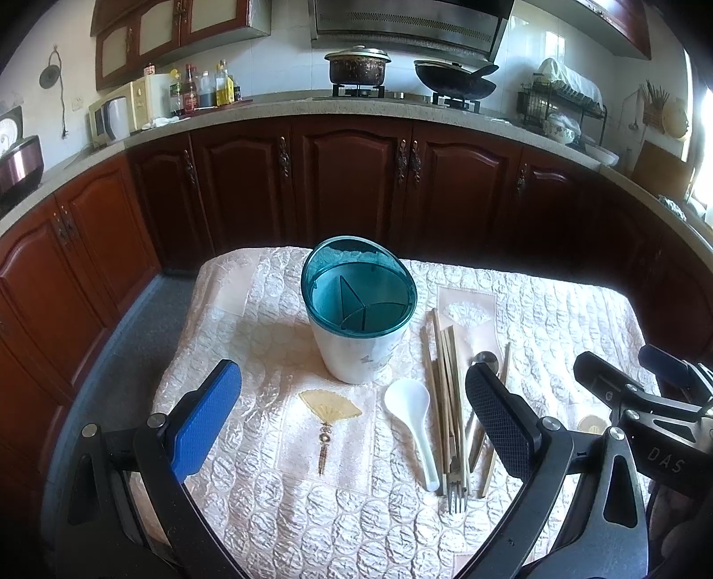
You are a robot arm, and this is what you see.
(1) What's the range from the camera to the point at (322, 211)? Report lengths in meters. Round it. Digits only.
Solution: 0.98
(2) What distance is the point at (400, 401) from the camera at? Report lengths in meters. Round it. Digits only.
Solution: 0.31
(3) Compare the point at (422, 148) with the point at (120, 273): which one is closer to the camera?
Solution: point at (422, 148)
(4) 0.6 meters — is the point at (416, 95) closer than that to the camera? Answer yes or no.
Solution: no
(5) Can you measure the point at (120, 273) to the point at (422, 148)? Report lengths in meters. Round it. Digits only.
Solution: 1.34
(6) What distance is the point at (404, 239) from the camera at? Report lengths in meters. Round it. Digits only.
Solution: 1.03
